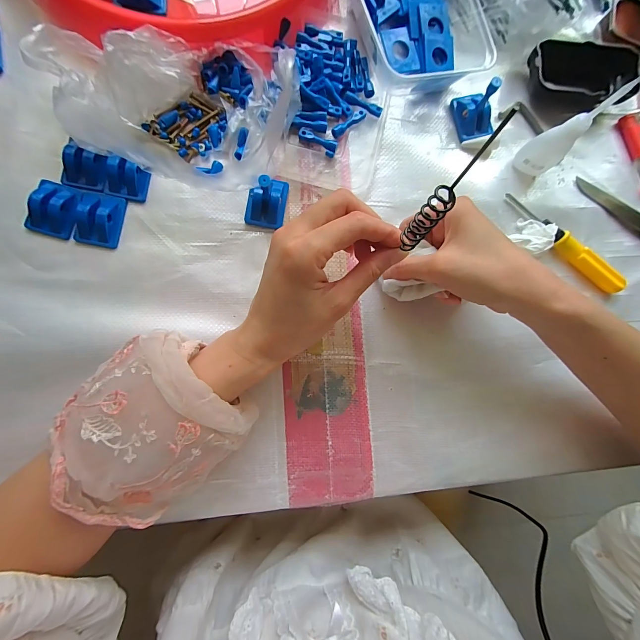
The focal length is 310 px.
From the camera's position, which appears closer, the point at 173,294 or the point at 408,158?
the point at 173,294

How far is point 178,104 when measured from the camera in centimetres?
28.1

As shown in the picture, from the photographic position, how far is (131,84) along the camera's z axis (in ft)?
0.83

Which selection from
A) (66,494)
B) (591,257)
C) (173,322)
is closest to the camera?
(66,494)

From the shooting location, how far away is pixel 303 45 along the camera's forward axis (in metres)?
0.29

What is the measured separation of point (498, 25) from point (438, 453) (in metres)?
0.43

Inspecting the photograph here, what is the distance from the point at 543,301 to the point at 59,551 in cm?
35.1

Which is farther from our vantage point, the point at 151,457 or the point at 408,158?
the point at 408,158

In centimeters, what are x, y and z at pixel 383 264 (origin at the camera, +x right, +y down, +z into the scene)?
(4.3, -3.8, 21.5)

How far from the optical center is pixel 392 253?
8.38 inches

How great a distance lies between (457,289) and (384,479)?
17.6 centimetres

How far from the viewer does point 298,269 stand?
0.19 meters

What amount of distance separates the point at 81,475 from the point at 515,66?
0.52 meters

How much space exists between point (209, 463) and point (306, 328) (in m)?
0.12

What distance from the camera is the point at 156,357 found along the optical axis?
0.667 feet

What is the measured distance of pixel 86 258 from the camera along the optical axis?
0.875 ft

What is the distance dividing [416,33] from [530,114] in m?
0.14

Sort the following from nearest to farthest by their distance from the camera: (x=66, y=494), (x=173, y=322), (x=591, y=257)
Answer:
1. (x=66, y=494)
2. (x=173, y=322)
3. (x=591, y=257)

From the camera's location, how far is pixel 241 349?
22.1 cm

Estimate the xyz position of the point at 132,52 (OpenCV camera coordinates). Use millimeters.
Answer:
(-144, -206, 241)

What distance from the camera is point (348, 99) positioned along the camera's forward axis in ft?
0.97

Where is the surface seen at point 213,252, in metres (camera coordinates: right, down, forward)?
(-0.095, -0.060, 0.280)

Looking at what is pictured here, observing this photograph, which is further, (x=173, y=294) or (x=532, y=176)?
(x=532, y=176)
